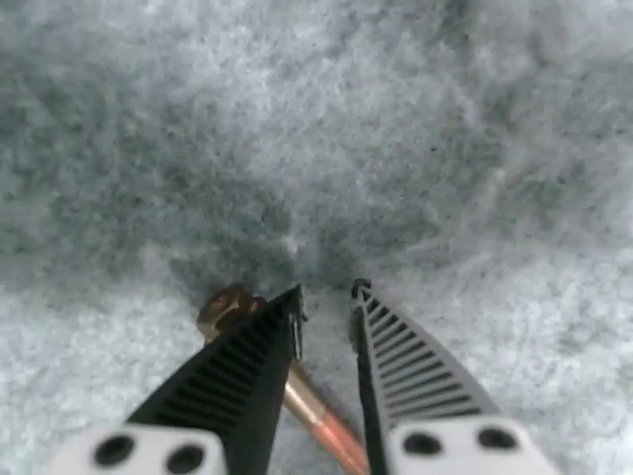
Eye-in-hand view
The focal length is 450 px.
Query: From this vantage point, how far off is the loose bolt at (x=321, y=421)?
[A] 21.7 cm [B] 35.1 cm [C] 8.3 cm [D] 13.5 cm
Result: [D]
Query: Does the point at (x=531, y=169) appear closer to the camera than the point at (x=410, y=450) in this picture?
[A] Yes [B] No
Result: [B]
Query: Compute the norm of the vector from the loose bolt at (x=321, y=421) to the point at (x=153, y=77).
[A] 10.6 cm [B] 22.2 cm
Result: [A]
